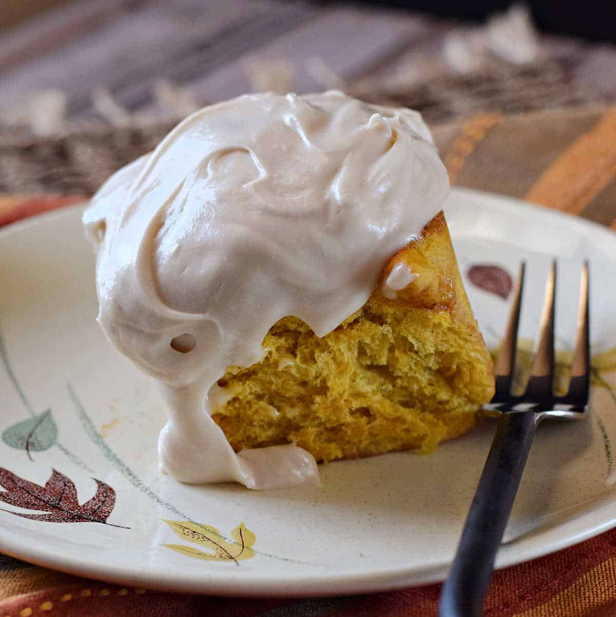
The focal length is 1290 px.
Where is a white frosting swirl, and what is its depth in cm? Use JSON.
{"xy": [253, 248], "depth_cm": 26.1}
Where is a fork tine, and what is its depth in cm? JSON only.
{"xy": [582, 347], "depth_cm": 30.5}
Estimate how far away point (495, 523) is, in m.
0.239
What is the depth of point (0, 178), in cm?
44.4
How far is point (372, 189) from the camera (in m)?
0.269
